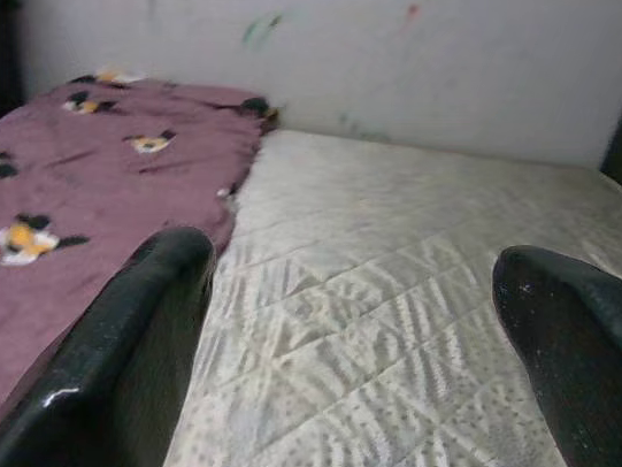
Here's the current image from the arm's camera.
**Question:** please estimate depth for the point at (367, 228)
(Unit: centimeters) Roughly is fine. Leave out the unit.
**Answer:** 91

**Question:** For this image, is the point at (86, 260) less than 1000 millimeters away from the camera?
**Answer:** yes

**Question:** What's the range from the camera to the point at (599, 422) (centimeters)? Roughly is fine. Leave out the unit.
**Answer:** 7

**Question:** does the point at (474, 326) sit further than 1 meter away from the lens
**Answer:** no

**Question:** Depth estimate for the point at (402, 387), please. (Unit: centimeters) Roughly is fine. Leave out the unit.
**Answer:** 56

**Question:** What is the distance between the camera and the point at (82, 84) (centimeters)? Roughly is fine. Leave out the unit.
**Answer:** 126

